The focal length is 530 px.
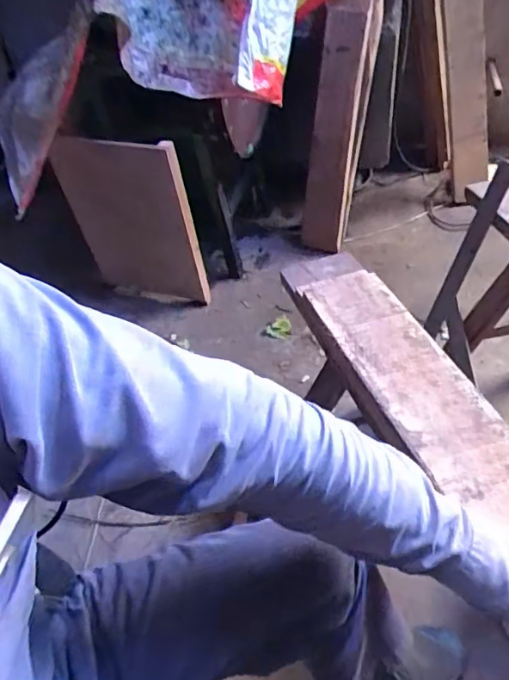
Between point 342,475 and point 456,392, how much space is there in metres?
0.315

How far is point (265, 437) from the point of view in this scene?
363 millimetres

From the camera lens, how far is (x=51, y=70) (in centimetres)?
110.7

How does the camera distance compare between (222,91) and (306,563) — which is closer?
(306,563)

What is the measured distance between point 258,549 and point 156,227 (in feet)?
3.502

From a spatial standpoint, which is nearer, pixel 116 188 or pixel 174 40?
pixel 174 40

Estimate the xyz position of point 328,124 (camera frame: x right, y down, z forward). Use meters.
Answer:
(0.197, -0.578, 1.412)

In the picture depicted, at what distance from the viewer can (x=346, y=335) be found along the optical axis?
0.721m

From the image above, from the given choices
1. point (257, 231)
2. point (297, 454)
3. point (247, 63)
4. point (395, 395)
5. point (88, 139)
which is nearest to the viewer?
point (297, 454)

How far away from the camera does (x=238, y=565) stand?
20.81 inches

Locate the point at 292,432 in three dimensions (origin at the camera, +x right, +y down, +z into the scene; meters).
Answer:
(0.027, 0.065, 0.373)

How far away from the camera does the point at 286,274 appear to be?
2.882 feet

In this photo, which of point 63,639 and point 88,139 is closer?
point 63,639

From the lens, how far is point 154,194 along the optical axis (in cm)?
135.8

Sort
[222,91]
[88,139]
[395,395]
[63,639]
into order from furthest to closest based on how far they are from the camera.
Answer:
1. [88,139]
2. [222,91]
3. [395,395]
4. [63,639]

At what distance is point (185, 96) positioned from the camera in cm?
119.4

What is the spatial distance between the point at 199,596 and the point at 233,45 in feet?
3.718

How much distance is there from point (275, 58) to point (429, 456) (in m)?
0.889

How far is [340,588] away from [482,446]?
8.68 inches

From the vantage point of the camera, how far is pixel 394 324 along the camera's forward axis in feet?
2.410

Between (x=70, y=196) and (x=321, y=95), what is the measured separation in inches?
27.99

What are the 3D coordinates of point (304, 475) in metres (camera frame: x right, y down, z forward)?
(0.035, 0.095, 0.371)

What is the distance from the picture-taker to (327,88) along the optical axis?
1299 millimetres
